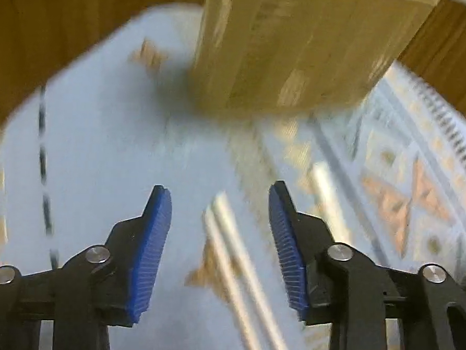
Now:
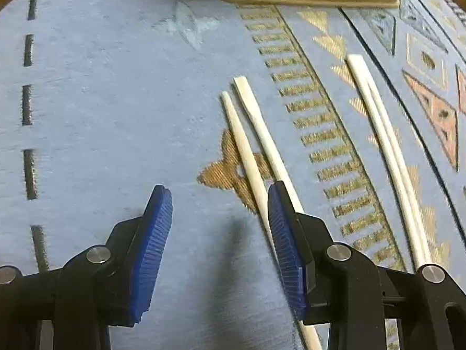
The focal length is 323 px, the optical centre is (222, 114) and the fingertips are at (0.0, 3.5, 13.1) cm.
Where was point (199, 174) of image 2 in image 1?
[185, 277]
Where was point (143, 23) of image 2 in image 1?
[138, 144]
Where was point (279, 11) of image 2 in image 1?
[256, 124]
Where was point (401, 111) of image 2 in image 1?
[355, 211]
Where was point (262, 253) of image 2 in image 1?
[231, 331]
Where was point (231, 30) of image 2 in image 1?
[212, 151]
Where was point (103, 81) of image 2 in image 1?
[107, 199]
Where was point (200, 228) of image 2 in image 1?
[185, 315]
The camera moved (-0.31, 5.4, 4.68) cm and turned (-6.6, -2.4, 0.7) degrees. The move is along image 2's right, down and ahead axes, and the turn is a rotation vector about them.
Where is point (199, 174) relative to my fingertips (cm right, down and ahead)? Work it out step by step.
Same point in image 1: (185, 277)
Lens distortion: too large to triangulate
Depth by eye ~ 15.3 cm
Right of the camera = (x - centre x) * depth / focal length = (199 - 222) * 15.3 / 323 = -1.1 cm
Down from the camera = (y - centre y) * depth / focal length = (174 - 114) * 15.3 / 323 = 2.8 cm
From the fingertips = (right, down, depth) - fingertips = (-1.1, 2.8, 15.3) - (0.0, 3.5, 13.1) = (-1.1, -0.7, 2.2) cm
Between the fingers? no
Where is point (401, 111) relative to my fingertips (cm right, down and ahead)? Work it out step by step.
Same point in image 1: (355, 211)
Lens distortion: too large to triangulate
Depth by eye ~ 19.9 cm
Right of the camera ~ 12.4 cm
Down from the camera ~ -0.2 cm
From the fingertips = (right, down, depth) - fingertips = (12.4, -0.2, 19.9) - (0.0, 3.5, 13.1) = (12.4, -3.7, 6.8) cm
Between the fingers? no
